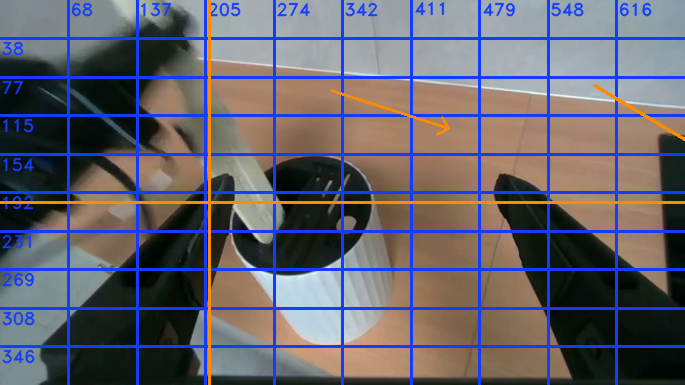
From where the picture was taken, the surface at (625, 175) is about 21.7in away.
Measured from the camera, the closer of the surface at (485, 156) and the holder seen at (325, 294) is the holder seen at (325, 294).
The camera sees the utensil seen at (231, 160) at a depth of 12.3in.
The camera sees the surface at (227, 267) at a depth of 22.5in.
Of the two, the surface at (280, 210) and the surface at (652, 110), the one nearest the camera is the surface at (280, 210).
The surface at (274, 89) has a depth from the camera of 34.5in.
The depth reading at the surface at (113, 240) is 26.6in.
